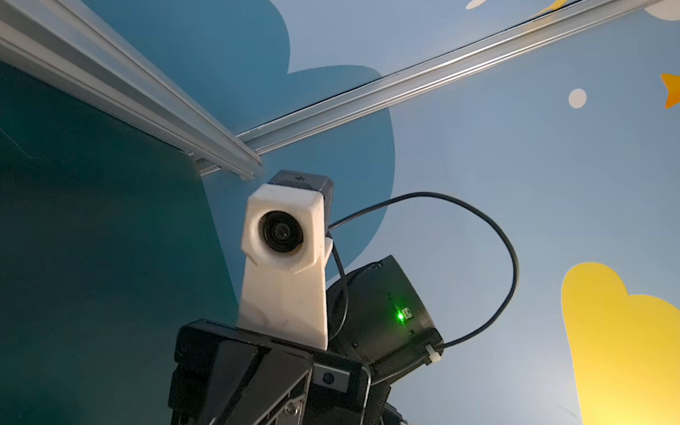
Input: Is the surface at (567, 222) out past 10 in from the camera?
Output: Yes
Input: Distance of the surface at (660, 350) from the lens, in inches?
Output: 27 in
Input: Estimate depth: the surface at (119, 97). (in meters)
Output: 0.23 m
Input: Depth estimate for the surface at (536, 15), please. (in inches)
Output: 25 in
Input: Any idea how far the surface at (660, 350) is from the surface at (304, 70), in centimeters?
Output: 69 cm
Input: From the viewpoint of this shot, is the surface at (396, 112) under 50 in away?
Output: Yes
